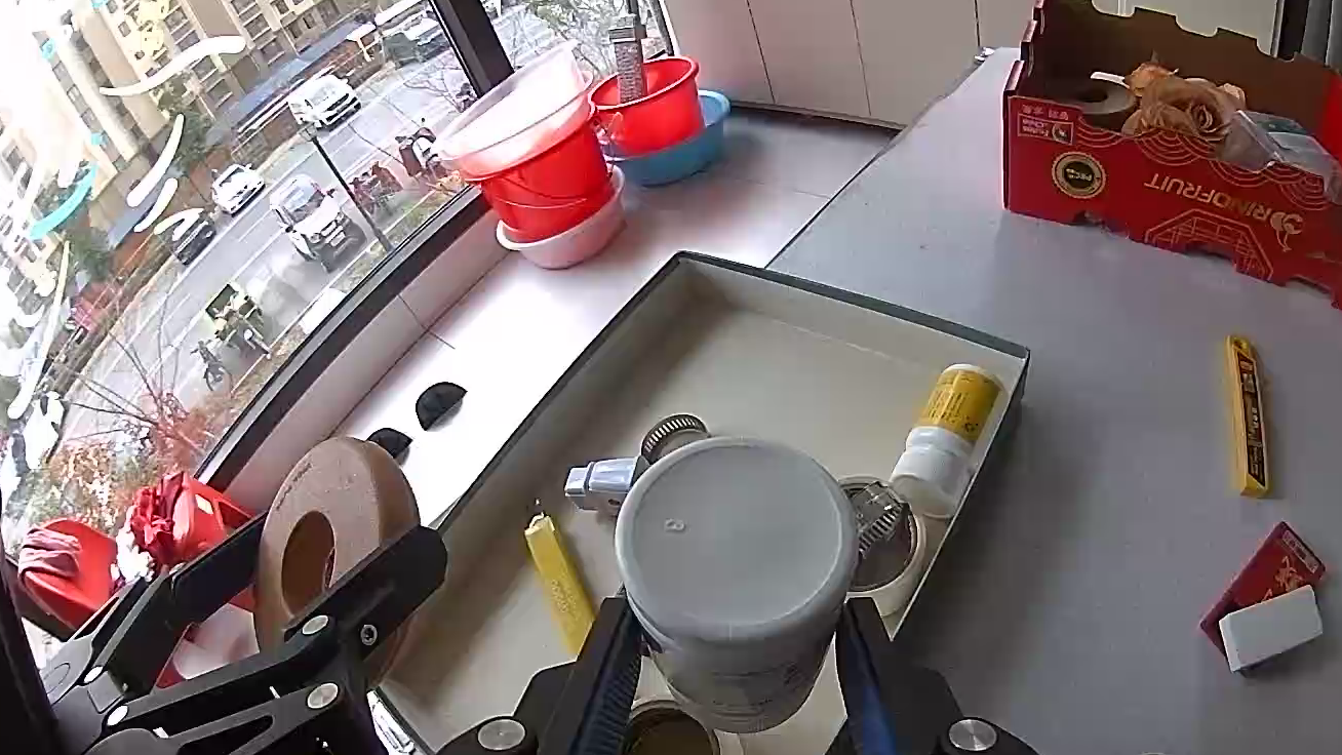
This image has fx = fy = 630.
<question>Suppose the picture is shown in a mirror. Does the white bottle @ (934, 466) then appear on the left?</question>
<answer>yes</answer>
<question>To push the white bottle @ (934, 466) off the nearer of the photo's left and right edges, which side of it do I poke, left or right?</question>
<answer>left</answer>
